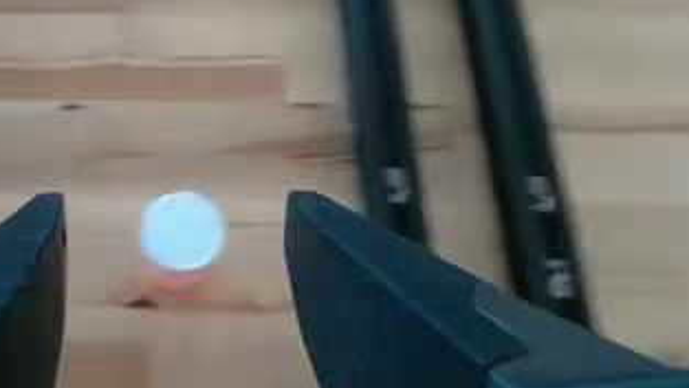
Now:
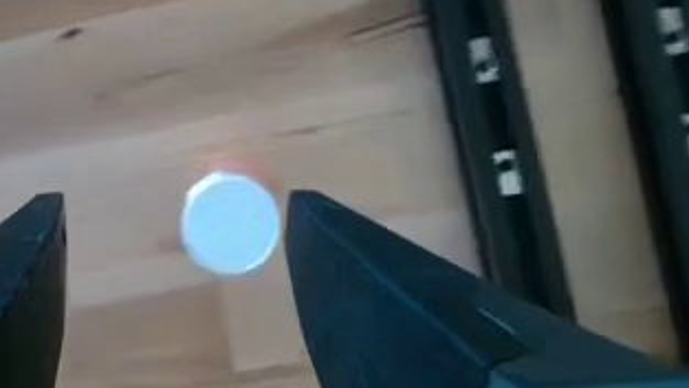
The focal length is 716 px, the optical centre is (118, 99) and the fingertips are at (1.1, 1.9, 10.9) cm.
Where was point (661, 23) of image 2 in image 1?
[531, 186]
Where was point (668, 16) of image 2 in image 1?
[536, 182]
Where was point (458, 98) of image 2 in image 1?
[374, 210]
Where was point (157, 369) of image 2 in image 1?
out of view
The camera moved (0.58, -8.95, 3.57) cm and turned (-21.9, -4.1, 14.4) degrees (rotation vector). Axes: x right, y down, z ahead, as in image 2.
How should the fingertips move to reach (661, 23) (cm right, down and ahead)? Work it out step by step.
In image 1: (531, 186)
Lens distortion: small
Corrected for the turn = (531, 186) rotated by (21.9, 4.1, -14.4) degrees = (602, -219)
Disparity in y = -219 - 23 = -242 px
Pixels from centre = -219 - 99 = -318 px
Depth = (focal length * move down - pixels from centre * move ahead) / disparity = (716 * (-8.95) - (-318) * 3.57) / (-242) = (-6408.2 - (-1135.26)) / (-242) = -5272.94 / (-242) = 21.8 cm
Right of the camera ≈ 16.7 cm
Down from the camera ≈ -2.4 cm
From the fingertips = (right, down, depth) - fingertips = (16.7, -2.4, 21.8) - (1.1, 1.9, 10.9) = (15.6, -4.3, 10.9) cm
Between the fingers? no
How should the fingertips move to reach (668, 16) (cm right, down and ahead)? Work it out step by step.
In image 1: (536, 182)
Lens distortion: small
Corrected for the turn = (536, 182) rotated by (21.9, 4.1, -14.4) degrees = (608, -225)
Disparity in y = -225 - 16 = -241 px
Pixels from centre = -225 - 99 = -324 px
Depth = (focal length * move down - pixels from centre * move ahead) / disparity = (716 * (-8.95) - (-324) * 3.57) / (-241) = (-6408.2 - (-1156.68)) / (-241) = -5251.52 / (-241) = 21.8 cm
Right of the camera ≈ 16.9 cm
Down from the camera ≈ -2.6 cm
From the fingertips = (right, down, depth) - fingertips = (16.9, -2.6, 21.8) - (1.1, 1.9, 10.9) = (15.8, -4.5, 10.9) cm
Between the fingers? no
